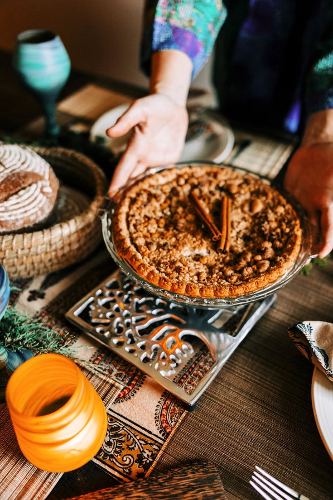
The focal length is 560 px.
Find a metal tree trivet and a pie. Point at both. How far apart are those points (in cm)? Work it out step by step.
Metal tree trivet: pixel (163, 330), depth ~ 67.0 cm
Pie: pixel (191, 240), depth ~ 72.0 cm
Gap in the image plane ~ 11.6 cm
Depth gap = 72.0 - 67.0 = 5.0 cm
Distance = sqrt(gap in the image plane**2 + depth gap**2) = sqrt(11.6**2 + 5.0**2) = 12.6 cm
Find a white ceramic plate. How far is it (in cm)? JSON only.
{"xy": [197, 140], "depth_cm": 96.6}
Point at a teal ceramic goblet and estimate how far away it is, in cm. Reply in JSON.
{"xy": [43, 70], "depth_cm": 84.5}
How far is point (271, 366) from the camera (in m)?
0.66
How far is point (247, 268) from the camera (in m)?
0.68
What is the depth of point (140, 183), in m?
0.78
